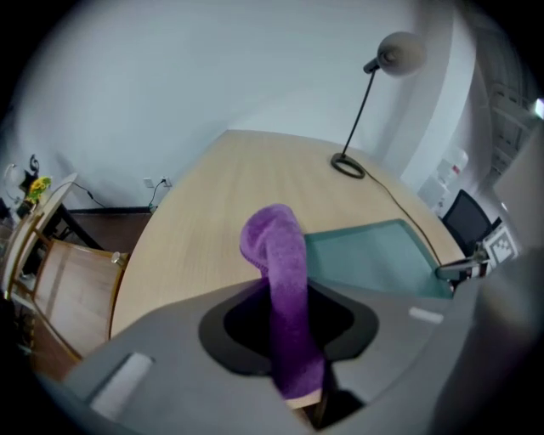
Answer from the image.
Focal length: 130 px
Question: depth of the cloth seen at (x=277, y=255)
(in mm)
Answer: roughly 100 mm

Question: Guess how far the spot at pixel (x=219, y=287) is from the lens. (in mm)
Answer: roughly 126 mm

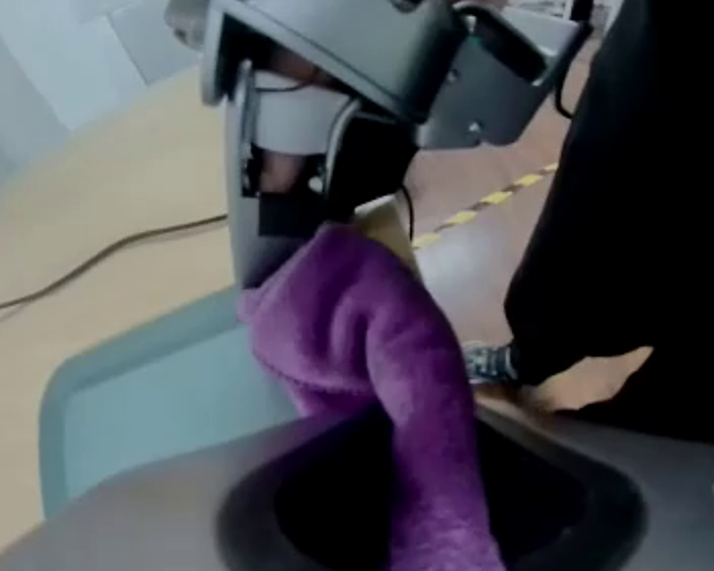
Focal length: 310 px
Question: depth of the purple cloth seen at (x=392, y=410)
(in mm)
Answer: roughly 97 mm

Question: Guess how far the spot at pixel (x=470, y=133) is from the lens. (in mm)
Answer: roughly 97 mm

